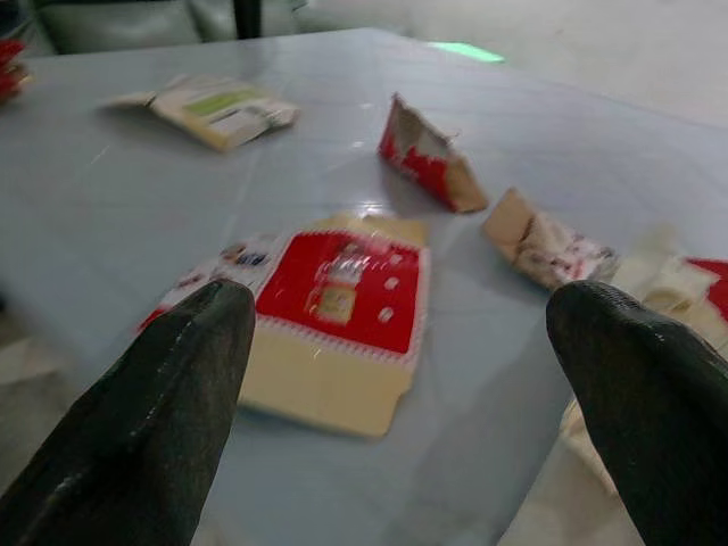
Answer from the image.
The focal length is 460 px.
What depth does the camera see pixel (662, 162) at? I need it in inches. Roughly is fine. 20
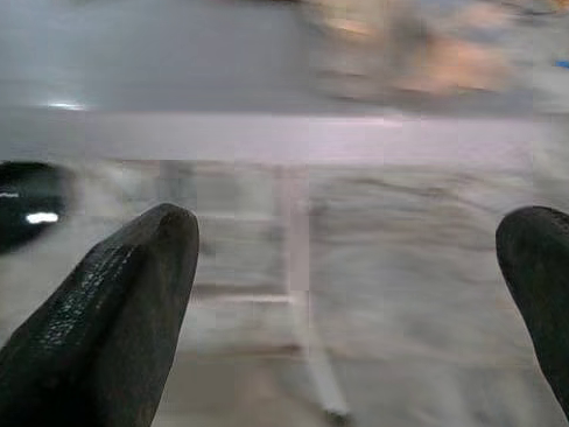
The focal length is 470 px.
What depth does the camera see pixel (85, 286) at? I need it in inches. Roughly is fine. 3
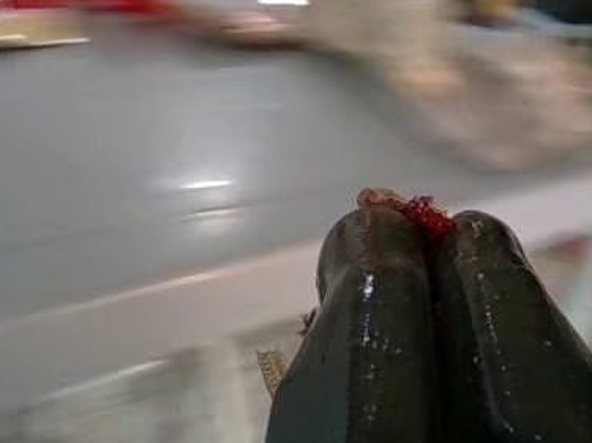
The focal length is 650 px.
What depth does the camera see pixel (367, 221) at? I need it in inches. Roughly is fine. 4
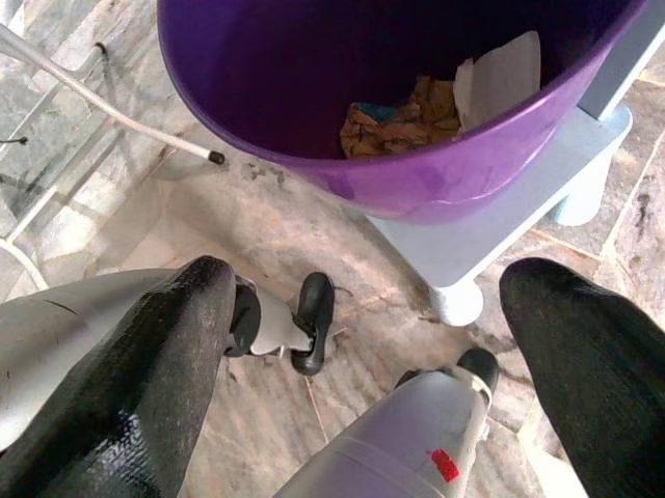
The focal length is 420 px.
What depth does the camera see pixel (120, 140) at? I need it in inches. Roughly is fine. 43
